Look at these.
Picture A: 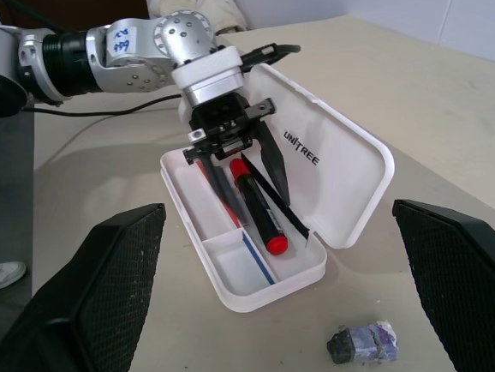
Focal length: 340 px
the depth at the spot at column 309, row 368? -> Somewhere near 20.6 centimeters.
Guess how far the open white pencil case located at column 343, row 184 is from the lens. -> I'd estimate 25.0 centimeters.
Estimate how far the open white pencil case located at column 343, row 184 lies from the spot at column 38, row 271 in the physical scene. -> Around 24.6 centimeters.
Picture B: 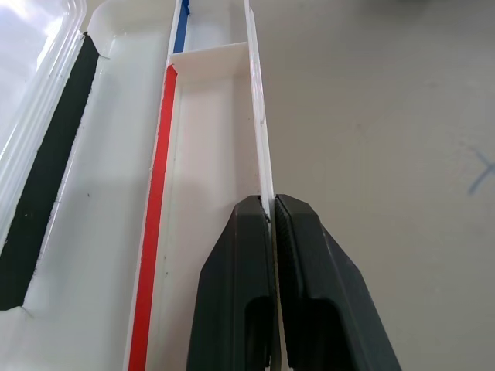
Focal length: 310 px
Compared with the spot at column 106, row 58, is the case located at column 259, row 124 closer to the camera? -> Yes.
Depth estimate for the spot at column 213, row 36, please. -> It's roughly 16.5 centimeters from the lens.
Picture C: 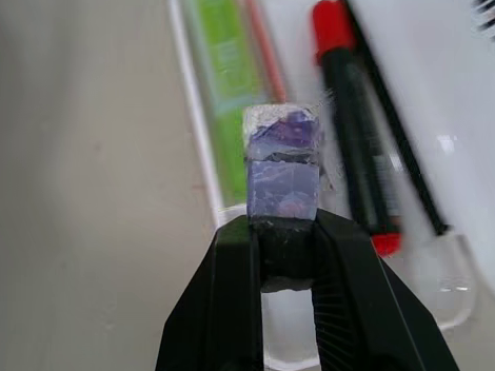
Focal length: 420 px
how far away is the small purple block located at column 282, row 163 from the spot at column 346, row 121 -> I get 9.6 centimeters.
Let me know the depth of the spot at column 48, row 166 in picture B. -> Looks like 12.7 centimeters.
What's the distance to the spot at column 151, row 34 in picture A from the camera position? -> 30.2 centimeters.
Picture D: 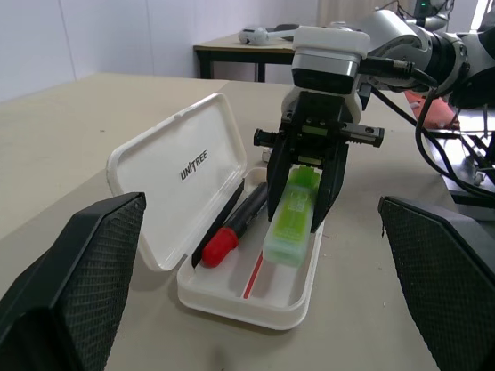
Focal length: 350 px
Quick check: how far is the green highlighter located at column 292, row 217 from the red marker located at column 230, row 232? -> They're about 6.1 centimeters apart.
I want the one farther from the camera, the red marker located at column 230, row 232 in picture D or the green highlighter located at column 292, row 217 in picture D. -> That's the red marker.
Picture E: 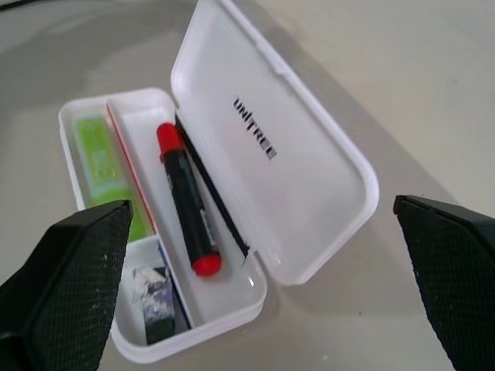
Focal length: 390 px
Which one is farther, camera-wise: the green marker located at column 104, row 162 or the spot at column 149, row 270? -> The green marker located at column 104, row 162, I'd say.
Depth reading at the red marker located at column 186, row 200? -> 24.6 centimeters from the camera.
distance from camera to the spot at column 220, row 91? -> Estimated at 26.3 centimeters.
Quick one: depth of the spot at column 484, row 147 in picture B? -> I'd say 13.4 centimeters.
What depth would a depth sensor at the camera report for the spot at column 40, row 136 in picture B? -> Around 12.8 centimeters.
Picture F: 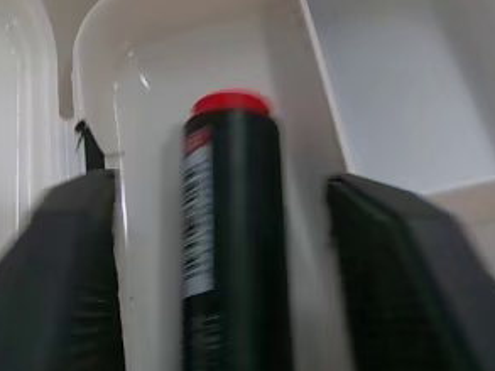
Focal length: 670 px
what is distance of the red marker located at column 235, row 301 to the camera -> Roughly 11.3 centimeters from the viewpoint.
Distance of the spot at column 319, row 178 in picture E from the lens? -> That's 19.5 centimeters.
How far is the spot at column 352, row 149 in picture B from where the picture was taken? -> Roughly 13.9 centimeters from the viewpoint.
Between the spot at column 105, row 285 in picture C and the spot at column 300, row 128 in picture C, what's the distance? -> 11.6 centimeters or so.
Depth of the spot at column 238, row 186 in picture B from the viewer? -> Around 11.4 centimeters.
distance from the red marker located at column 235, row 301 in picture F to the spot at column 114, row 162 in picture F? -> It's about 4.8 centimeters.
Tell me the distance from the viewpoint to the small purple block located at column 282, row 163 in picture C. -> The camera is 9.2 centimeters from the small purple block located at column 282, row 163 in picture C.
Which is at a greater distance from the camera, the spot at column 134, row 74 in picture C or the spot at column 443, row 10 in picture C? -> I think the spot at column 134, row 74 in picture C.
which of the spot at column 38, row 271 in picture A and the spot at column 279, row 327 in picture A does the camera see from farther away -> The spot at column 38, row 271 in picture A is the farther one.
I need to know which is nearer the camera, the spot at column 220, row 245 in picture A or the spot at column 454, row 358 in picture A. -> Pretty sure it's the spot at column 454, row 358 in picture A.
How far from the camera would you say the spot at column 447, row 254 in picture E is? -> 8.1 centimeters from the camera.
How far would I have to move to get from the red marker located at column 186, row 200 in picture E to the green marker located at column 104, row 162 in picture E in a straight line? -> 6.4 centimeters or so.
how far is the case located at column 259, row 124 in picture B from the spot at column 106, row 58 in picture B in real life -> 11.5 centimeters or so.
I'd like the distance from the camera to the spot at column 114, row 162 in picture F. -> Depth: 14.4 centimeters.
